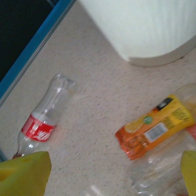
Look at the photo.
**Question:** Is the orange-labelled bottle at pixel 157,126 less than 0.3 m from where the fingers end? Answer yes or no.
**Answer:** Yes

